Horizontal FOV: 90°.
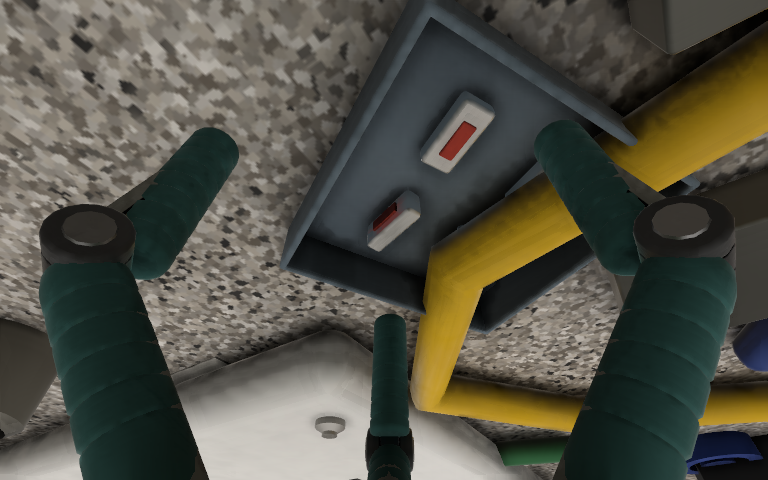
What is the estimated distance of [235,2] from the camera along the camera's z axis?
0.119 metres

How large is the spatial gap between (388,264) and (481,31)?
0.405 feet

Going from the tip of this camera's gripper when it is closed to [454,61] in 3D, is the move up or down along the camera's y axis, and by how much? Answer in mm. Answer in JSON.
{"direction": "up", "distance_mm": 54}

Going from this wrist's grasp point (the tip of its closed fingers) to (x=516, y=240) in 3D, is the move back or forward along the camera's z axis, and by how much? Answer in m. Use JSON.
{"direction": "forward", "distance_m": 0.020}

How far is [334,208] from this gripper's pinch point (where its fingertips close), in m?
0.052

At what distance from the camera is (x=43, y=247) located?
0.211ft

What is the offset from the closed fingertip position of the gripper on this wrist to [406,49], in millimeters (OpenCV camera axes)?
(5, -45, -25)

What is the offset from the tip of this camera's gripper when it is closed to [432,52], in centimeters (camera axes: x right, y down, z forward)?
(1.5, -5.6, -0.3)

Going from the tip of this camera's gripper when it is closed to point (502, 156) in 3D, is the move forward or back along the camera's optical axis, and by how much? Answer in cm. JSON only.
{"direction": "forward", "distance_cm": 2.7}

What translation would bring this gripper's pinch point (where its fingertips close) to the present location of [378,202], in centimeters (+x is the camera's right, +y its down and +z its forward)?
(-0.3, -1.0, 4.4)

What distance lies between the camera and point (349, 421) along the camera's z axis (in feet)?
0.833

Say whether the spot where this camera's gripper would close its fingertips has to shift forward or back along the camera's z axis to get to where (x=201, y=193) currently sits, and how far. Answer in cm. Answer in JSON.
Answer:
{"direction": "back", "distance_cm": 3.9}

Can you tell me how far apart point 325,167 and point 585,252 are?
0.392ft

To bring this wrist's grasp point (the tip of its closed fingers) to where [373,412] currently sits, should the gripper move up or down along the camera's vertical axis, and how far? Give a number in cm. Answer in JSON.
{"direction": "down", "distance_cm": 6.8}

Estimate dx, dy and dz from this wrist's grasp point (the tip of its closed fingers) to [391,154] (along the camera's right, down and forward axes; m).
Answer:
(0.002, -0.028, 0.026)

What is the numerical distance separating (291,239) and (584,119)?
0.126m

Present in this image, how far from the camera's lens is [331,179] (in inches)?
5.35

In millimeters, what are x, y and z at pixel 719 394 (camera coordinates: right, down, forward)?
(266, 122, 303)

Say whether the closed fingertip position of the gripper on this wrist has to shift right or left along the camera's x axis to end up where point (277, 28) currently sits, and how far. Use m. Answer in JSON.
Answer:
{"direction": "left", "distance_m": 0.036}

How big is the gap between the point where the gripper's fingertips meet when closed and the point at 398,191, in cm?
4.2
